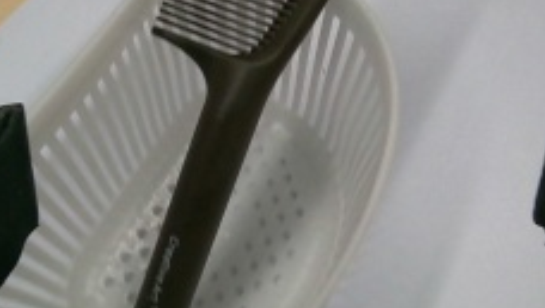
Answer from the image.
How far is the spot at pixel (x=350, y=44) from me, looking through this camera?
(A) 3.9 inches
(B) 6.9 inches
B
How far is the spot at pixel (x=156, y=154) from me, looking through this camera?
(A) 28.4 inches
(B) 8.4 inches
(C) 52.3 inches
(D) 15.4 inches
B
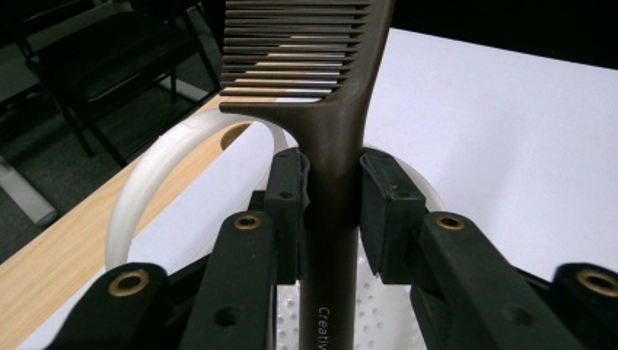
How far is the spot at pixel (x=437, y=145) from me, looking through this camera?
(A) 3.4 inches
(B) 6.1 inches
(C) 1.9 inches
(D) 11.0 inches
D
How far is the spot at pixel (x=242, y=155) from me, looking through this camera?
(A) 11.3 inches
(B) 16.0 inches
(C) 22.6 inches
(D) 8.0 inches
A
